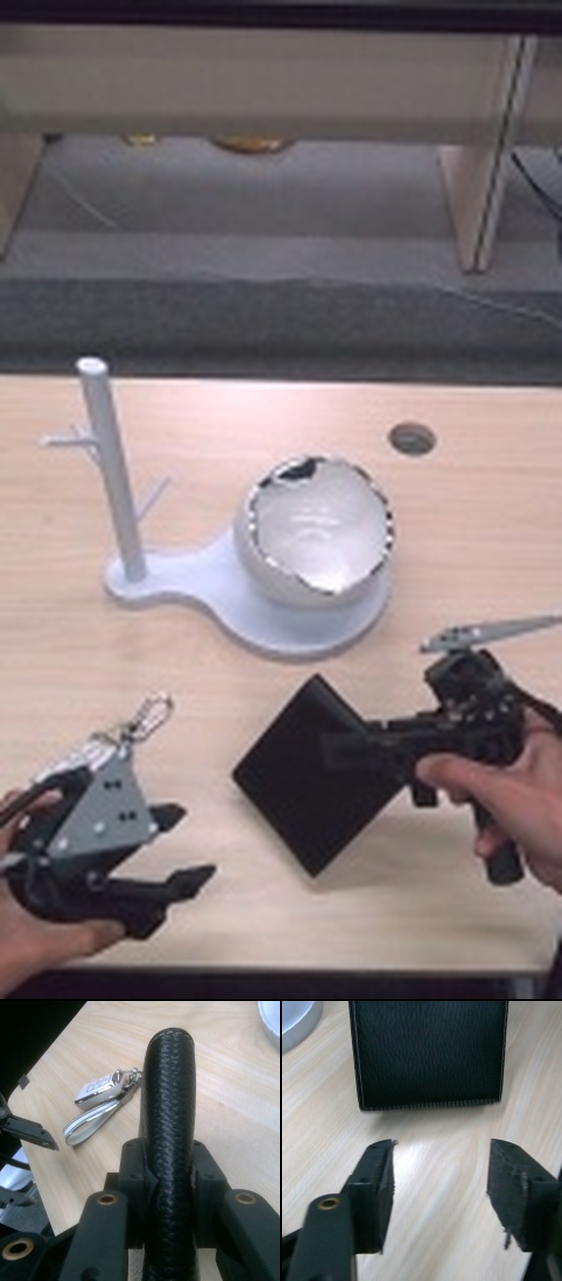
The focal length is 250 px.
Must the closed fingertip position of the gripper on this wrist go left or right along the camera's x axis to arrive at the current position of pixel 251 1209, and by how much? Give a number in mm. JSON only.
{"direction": "right", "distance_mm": 21}

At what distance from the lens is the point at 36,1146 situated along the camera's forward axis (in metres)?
0.338

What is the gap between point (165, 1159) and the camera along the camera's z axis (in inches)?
3.28

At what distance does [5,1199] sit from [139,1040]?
0.767ft

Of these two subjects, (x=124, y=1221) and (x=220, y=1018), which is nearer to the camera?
(x=124, y=1221)

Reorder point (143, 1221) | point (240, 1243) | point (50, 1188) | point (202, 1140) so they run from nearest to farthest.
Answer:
point (240, 1243) < point (143, 1221) < point (202, 1140) < point (50, 1188)

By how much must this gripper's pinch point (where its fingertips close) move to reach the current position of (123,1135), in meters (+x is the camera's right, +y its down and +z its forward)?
(-0.024, -0.012, 0.138)

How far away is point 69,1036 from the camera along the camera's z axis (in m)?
0.443

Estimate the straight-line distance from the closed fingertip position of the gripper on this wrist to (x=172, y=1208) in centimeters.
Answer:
3.7

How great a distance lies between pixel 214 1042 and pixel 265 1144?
4.66 inches

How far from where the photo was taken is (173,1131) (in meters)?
0.085

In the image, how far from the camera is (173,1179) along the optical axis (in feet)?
0.266

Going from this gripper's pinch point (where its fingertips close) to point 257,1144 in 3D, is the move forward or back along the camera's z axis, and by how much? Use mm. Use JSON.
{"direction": "forward", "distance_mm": 59}

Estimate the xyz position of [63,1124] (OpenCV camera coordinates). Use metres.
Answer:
(-0.097, -0.022, 0.323)

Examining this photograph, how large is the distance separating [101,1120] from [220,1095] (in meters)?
0.127

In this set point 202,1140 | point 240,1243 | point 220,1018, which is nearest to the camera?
point 240,1243

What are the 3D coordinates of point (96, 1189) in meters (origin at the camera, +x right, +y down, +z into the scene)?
(-0.041, 0.046, 0.238)

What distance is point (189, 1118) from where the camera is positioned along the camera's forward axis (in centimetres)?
8.8

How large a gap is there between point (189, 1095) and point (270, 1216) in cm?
4.7

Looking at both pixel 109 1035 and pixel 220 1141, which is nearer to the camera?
pixel 220 1141

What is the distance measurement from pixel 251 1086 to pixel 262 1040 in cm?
4.6

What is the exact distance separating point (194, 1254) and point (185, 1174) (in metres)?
0.025

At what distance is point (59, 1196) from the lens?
0.265m

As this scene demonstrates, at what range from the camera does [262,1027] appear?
8.14 inches

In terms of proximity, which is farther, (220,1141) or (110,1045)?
(110,1045)

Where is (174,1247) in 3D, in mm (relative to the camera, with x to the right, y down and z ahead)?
(10, 32, 76)

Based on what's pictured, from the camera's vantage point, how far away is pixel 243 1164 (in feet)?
0.560
